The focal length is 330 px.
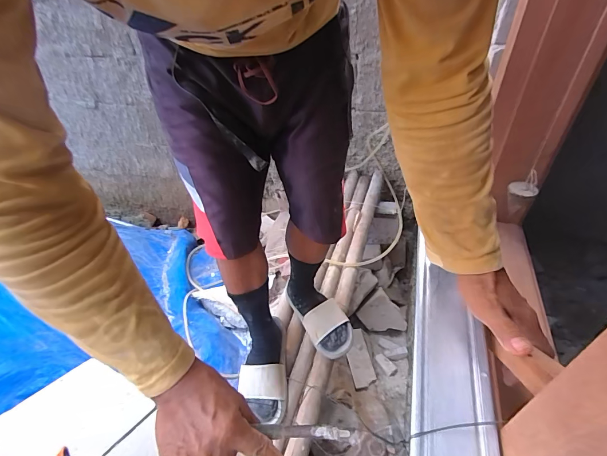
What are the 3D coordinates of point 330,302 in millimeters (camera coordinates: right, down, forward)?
(71, 196, 863)

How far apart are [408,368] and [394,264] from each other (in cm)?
45.3

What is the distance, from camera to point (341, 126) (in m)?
0.564

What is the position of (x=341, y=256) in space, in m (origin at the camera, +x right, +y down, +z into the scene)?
(0.122, 0.093, 1.058)

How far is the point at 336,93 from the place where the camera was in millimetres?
538

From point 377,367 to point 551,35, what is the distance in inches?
38.34

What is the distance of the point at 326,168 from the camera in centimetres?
58.8

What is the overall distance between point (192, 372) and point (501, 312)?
29.8 cm

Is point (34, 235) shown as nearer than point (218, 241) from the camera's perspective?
Yes

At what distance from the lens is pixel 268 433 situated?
0.313m

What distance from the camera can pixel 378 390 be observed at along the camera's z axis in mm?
1027

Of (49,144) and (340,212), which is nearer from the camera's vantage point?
(49,144)

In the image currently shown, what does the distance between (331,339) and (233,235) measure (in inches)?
15.56

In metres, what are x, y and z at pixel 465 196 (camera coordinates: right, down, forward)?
(0.166, -0.032, 0.337)

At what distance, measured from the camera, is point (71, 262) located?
26.4 cm

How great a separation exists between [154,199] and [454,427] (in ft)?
6.146

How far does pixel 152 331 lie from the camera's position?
0.988 feet

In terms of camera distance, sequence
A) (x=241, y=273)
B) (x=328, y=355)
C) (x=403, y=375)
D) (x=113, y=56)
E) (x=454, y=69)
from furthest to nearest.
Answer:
1. (x=113, y=56)
2. (x=403, y=375)
3. (x=328, y=355)
4. (x=241, y=273)
5. (x=454, y=69)

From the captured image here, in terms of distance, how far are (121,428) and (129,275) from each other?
51.3 cm

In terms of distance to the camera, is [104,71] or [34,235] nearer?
[34,235]

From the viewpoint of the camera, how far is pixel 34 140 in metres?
0.234

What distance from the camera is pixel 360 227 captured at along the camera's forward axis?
3.625 feet

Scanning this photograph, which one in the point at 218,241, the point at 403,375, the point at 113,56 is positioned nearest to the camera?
the point at 218,241
